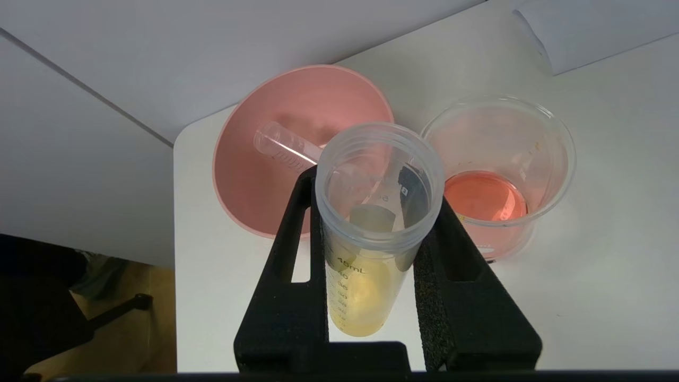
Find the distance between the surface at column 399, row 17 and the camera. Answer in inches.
From the lens, the surface at column 399, row 17 is about 13.8 inches away.

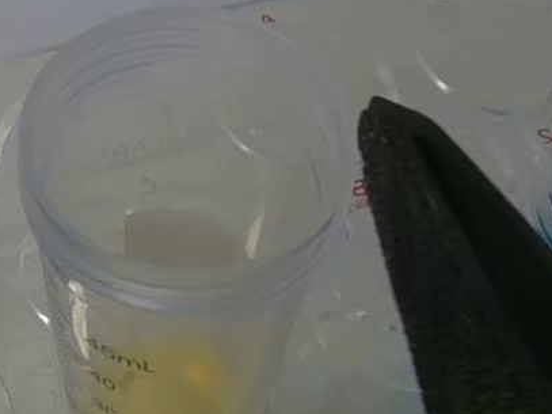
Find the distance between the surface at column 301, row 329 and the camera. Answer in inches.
From the lens, the surface at column 301, row 329 is about 8.0 inches away.

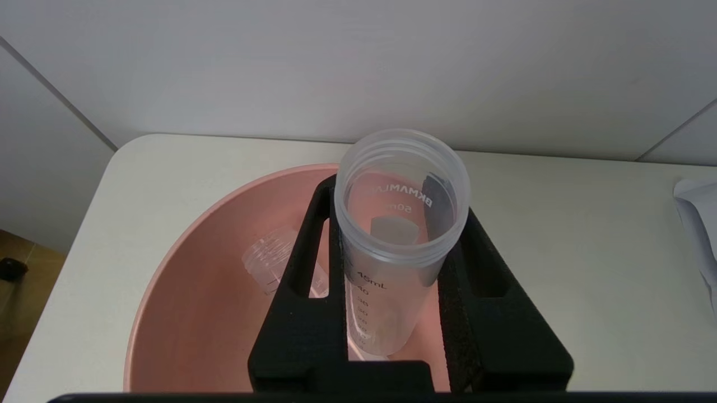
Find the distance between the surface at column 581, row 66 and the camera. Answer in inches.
From the lens, the surface at column 581, row 66 is about 7.6 inches away.

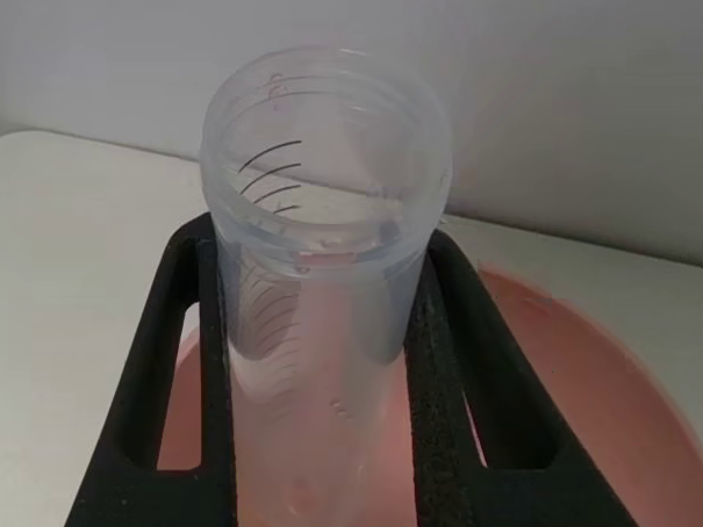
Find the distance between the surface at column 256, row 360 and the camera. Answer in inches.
From the lens, the surface at column 256, row 360 is about 4.7 inches away.

